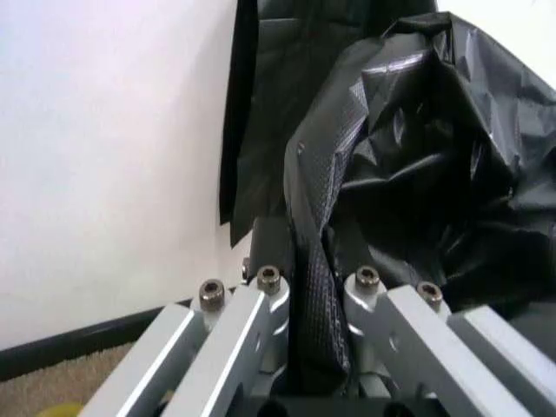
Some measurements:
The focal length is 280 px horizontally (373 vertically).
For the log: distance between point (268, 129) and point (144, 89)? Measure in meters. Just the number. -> 0.143
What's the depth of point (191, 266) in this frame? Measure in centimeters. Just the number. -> 47.5
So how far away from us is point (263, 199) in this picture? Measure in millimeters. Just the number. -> 418
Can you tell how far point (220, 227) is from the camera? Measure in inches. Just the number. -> 18.1
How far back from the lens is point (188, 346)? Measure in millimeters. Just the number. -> 77
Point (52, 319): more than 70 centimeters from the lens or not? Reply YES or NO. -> NO
